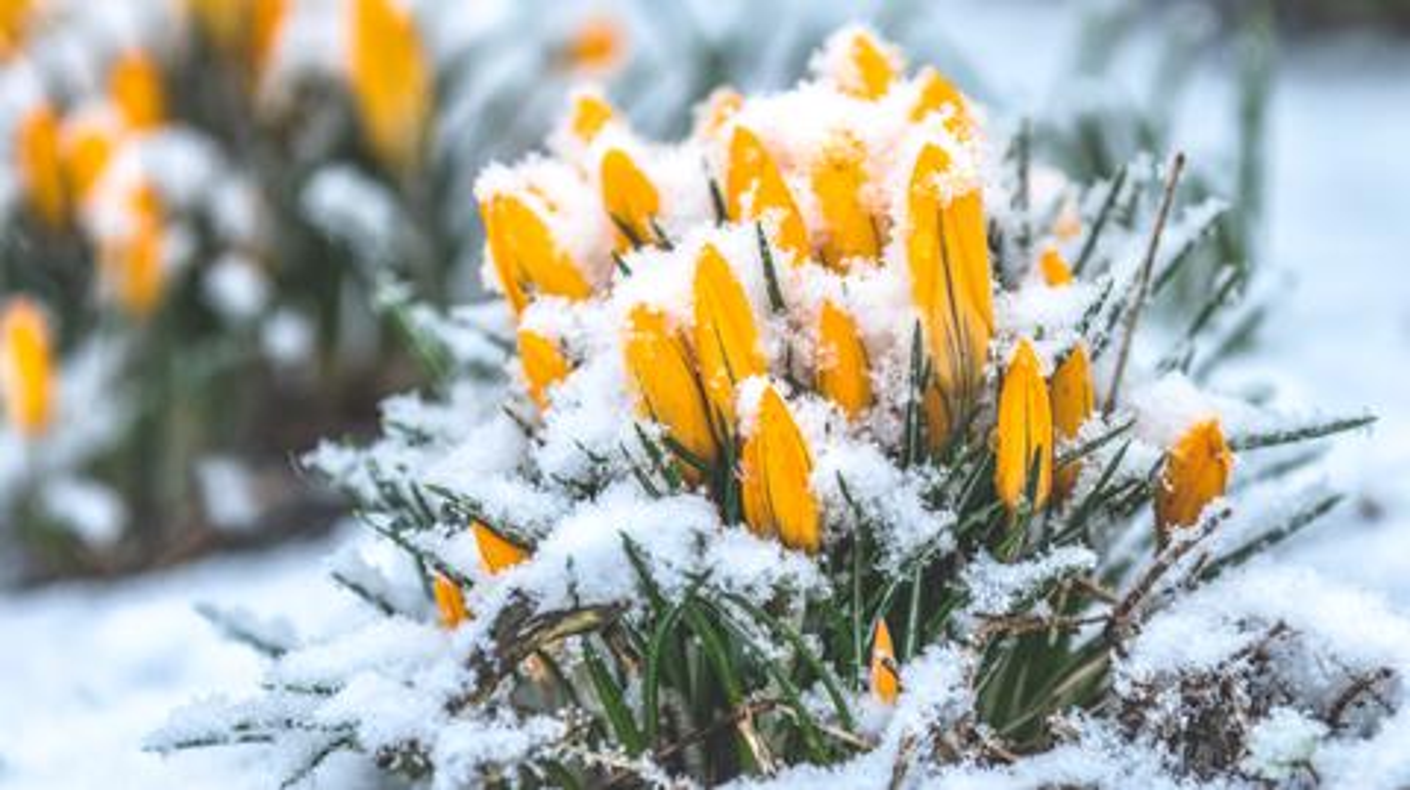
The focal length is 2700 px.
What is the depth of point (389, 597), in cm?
51.5
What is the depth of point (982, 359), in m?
0.46
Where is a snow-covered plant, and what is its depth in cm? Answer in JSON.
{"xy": [821, 486], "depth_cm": 44.7}
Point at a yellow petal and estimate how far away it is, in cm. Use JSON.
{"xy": [947, 292], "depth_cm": 45.6}
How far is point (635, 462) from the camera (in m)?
0.46
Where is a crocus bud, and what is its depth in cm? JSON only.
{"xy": [724, 333], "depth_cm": 45.3}
